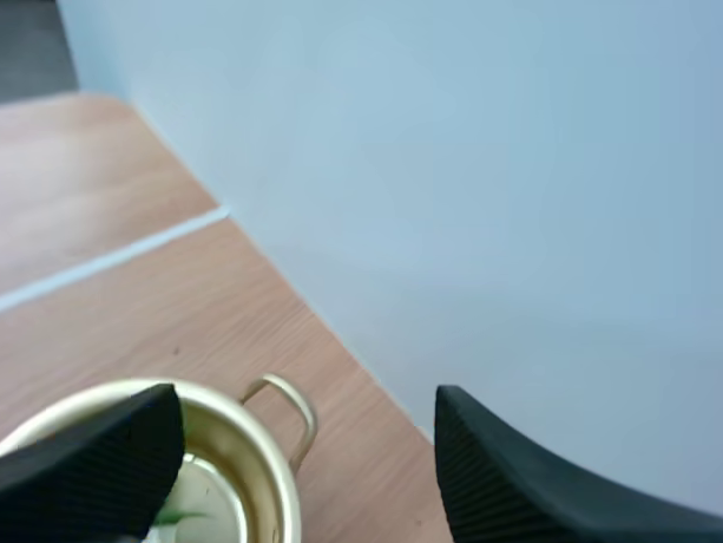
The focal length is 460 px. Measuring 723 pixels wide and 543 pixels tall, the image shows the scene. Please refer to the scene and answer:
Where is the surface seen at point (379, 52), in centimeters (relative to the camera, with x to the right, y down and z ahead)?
(0.9, -11.4, 24.0)

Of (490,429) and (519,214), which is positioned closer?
(490,429)

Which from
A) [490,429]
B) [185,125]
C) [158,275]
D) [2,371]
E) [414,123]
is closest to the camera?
[490,429]

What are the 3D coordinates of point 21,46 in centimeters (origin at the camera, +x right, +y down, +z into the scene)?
(-115.3, -76.3, 154.9)

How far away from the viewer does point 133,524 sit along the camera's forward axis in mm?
93

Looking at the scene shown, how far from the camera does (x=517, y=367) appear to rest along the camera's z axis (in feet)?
0.883

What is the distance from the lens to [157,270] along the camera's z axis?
0.395 meters

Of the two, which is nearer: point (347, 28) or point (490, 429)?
point (490, 429)

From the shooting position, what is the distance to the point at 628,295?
0.202 metres

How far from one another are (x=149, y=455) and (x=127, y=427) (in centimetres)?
1.2

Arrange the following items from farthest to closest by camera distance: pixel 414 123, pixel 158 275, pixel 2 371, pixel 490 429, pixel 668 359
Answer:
pixel 158 275 → pixel 2 371 → pixel 414 123 → pixel 668 359 → pixel 490 429

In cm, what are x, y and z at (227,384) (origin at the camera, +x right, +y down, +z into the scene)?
(-10.4, 8.7, 35.1)

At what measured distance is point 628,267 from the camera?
196 millimetres

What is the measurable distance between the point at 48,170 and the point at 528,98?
1.419 ft

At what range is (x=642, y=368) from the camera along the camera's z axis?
0.212 meters

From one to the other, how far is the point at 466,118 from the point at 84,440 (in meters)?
0.202

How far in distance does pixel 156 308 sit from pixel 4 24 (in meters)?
1.853

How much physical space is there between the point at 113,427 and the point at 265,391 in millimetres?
278

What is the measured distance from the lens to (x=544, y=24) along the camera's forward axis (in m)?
0.178

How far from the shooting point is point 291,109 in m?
0.315

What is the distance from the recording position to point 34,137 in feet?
1.458

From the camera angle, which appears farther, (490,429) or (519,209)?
(519,209)

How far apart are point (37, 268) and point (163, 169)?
0.157 m
